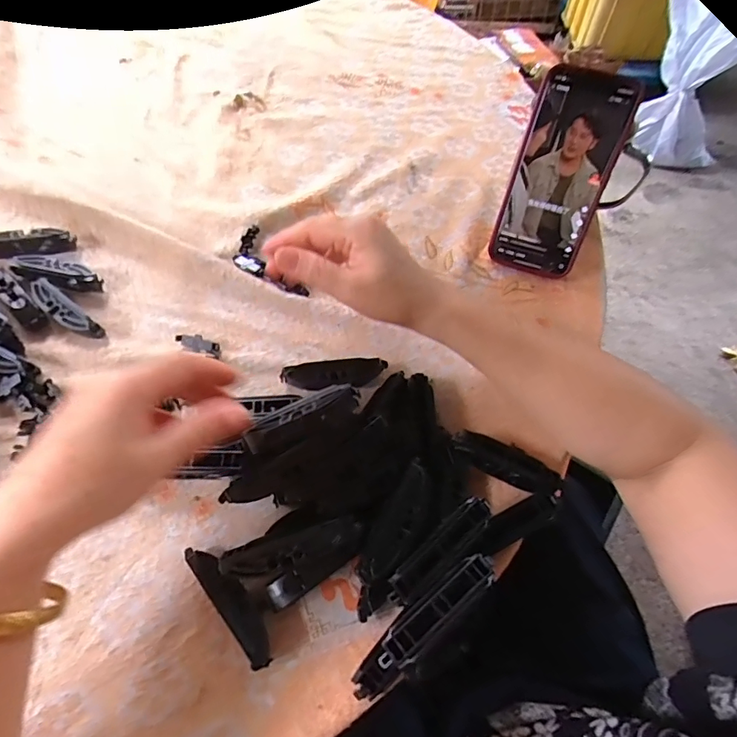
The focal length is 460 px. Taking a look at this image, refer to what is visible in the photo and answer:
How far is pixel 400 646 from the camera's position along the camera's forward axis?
0.821 feet

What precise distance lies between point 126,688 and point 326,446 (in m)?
0.176

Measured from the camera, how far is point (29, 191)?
1.386 feet

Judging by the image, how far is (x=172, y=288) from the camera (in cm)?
39.9

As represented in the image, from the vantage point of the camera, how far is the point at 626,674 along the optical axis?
1.543 ft

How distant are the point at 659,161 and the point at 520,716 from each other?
3.729 ft

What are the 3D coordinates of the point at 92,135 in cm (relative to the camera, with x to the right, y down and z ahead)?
(-29.2, -24.6, 48.9)

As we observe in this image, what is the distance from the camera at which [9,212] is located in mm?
432

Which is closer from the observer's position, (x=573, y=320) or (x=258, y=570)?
(x=258, y=570)

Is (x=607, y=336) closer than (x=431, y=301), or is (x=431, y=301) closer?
(x=431, y=301)

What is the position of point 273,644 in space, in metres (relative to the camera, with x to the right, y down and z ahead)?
(-0.056, 0.164, 0.275)

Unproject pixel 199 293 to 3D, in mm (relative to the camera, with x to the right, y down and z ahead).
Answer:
(-146, -65, 398)

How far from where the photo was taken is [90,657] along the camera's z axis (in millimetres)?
269

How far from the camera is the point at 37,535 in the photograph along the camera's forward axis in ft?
0.625

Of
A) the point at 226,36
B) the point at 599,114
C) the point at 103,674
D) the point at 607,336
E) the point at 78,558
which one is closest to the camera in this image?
the point at 103,674

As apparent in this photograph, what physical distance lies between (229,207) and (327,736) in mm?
415

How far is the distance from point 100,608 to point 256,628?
0.099 m

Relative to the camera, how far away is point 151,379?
233 mm

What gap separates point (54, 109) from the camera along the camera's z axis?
0.501 meters

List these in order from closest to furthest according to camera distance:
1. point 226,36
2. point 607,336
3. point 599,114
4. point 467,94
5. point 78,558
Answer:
point 78,558 → point 599,114 → point 467,94 → point 226,36 → point 607,336

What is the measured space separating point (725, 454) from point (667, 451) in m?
0.033

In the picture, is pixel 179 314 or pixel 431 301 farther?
pixel 179 314

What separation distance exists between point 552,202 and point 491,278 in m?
0.078
